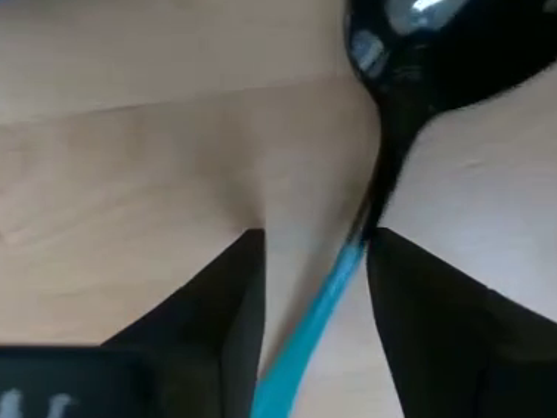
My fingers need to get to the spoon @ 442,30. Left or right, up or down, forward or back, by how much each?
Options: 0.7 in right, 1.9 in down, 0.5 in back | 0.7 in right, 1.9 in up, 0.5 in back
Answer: 0.7 in right, 1.9 in up, 0.5 in back
